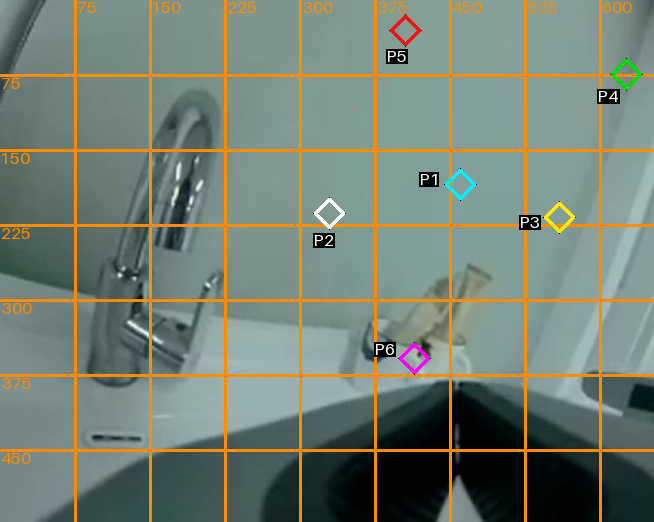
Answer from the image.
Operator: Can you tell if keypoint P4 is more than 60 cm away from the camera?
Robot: yes
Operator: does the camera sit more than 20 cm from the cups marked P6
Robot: yes
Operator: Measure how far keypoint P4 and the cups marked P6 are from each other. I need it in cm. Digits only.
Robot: 142.5
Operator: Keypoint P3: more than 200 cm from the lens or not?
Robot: no
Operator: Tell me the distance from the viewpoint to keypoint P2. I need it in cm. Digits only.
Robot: 58.1
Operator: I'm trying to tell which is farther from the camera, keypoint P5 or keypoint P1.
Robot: keypoint P1
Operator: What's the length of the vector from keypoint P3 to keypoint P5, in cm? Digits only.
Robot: 81.2
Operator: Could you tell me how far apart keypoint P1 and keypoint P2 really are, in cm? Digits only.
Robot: 31.2
